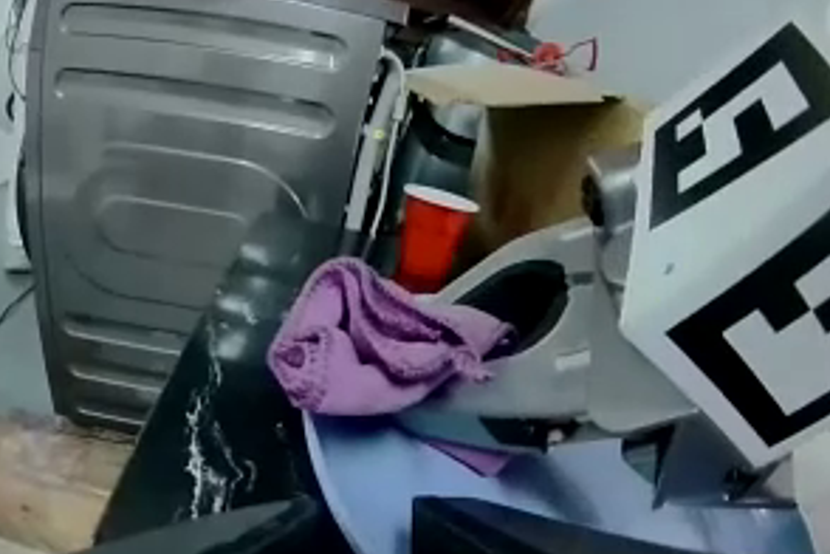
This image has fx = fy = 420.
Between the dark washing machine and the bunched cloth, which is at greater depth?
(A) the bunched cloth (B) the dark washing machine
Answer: B
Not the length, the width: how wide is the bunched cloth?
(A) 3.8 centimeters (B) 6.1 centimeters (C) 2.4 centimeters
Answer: B
